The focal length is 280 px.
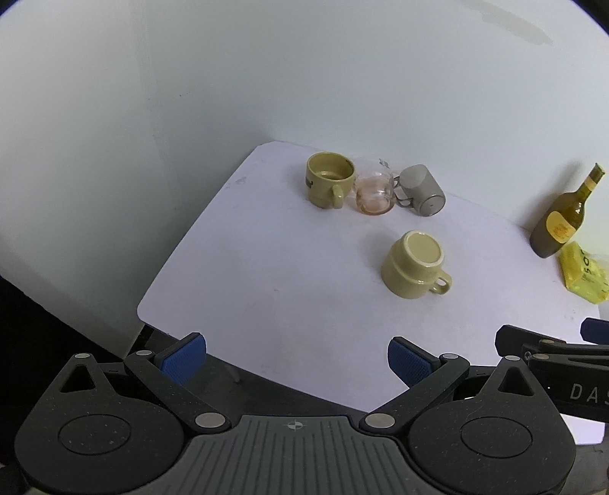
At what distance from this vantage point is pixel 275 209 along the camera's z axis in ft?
1.668

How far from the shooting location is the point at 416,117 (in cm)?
46.1

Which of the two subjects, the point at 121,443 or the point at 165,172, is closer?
the point at 121,443

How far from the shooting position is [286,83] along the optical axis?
0.499 m

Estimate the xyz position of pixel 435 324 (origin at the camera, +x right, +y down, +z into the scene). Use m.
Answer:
(0.212, 0.080, 0.399)

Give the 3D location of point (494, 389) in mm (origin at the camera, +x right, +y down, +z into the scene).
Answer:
(59, 35, 66)

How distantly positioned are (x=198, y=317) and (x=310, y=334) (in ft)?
0.524

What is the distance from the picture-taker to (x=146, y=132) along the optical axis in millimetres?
699

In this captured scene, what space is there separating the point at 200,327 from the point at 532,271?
66.1 cm

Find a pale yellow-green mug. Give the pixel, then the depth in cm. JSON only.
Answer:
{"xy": [415, 265], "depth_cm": 37.3}

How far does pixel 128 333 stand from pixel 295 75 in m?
1.026

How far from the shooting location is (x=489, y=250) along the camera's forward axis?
48.9cm

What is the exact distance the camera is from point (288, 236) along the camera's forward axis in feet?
1.560

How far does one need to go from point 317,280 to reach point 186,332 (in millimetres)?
208

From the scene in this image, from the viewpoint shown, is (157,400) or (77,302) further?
(77,302)

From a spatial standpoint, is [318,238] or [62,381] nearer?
[62,381]

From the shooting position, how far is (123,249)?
2.629ft

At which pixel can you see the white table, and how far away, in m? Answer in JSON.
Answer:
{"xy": [267, 267], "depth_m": 0.439}

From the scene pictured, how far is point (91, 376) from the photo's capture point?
0.069m
